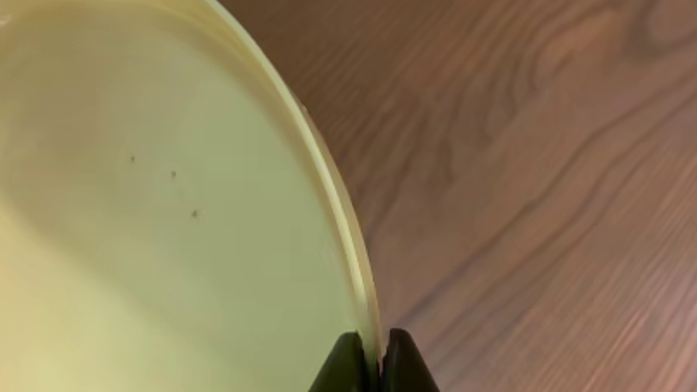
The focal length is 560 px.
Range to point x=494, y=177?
approx. 13.4 in

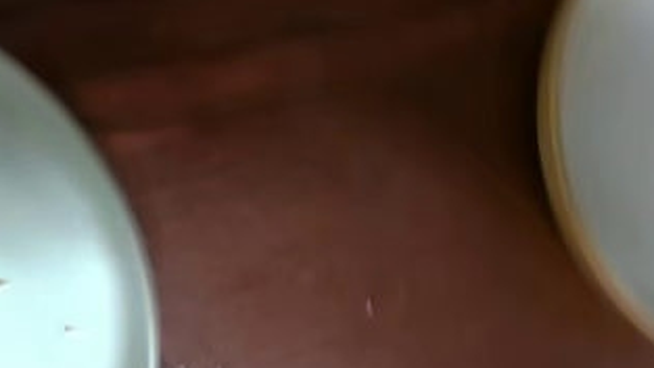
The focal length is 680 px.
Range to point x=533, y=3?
approx. 10.9 in

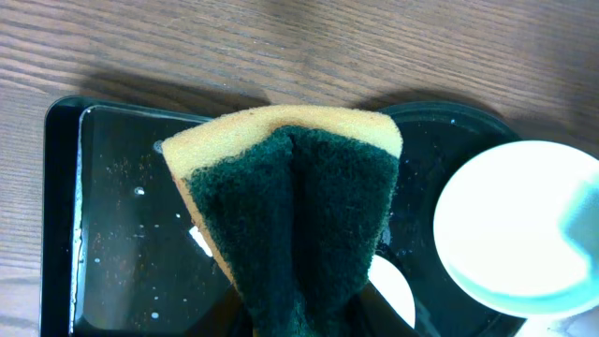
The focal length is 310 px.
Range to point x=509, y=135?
approx. 13.5 in

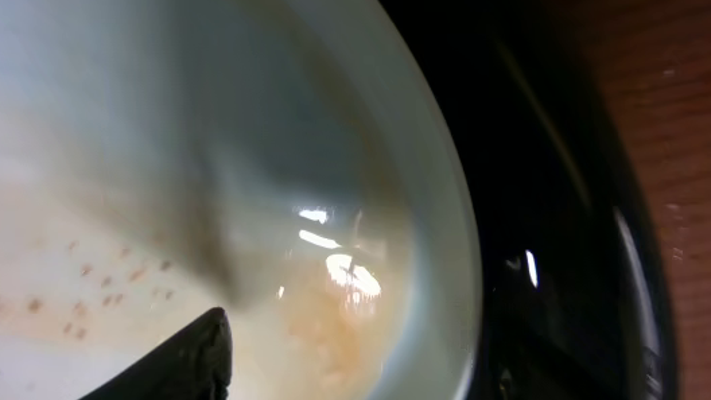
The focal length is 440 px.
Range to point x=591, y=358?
approx. 4.4 in

